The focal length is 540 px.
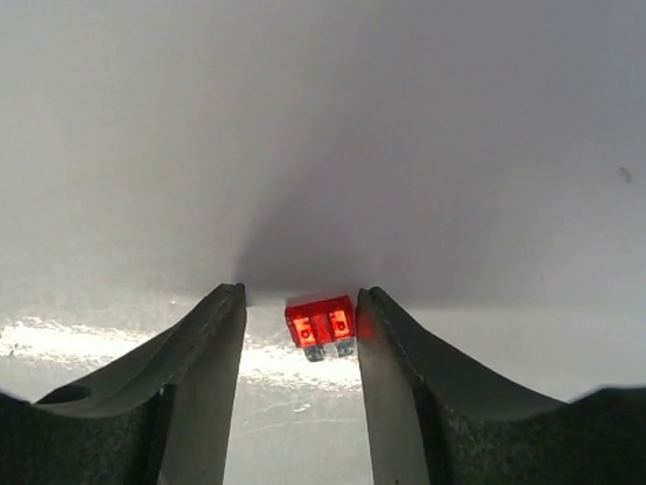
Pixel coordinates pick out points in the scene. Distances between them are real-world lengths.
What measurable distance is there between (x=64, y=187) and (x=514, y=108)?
11.9cm

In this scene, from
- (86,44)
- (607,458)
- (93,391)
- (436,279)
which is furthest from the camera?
(436,279)

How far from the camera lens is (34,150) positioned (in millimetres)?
138

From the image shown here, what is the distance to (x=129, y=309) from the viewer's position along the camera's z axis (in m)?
0.153

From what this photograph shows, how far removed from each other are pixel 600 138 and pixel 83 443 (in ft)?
0.448

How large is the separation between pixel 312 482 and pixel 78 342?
87 millimetres

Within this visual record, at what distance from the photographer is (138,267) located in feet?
0.489

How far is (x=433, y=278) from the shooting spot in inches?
5.92

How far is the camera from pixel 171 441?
0.228 feet

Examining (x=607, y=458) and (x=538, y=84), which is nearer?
(x=607, y=458)

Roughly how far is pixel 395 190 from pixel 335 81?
32 millimetres

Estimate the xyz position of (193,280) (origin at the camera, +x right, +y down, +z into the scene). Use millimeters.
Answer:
(-37, 11, 150)

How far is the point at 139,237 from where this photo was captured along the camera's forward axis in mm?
146

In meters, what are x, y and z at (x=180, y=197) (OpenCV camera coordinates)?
(-0.038, -0.012, 0.142)

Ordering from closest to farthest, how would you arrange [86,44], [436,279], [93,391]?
[93,391]
[86,44]
[436,279]

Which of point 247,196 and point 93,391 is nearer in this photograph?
point 93,391

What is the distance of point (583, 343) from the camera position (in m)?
0.158

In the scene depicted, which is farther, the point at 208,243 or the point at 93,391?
the point at 208,243

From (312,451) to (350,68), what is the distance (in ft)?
0.383

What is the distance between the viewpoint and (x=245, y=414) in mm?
166

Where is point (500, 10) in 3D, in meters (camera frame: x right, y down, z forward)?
(0.042, -0.055, 0.126)

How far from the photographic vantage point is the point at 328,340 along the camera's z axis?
0.155 m

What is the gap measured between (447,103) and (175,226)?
0.256 feet
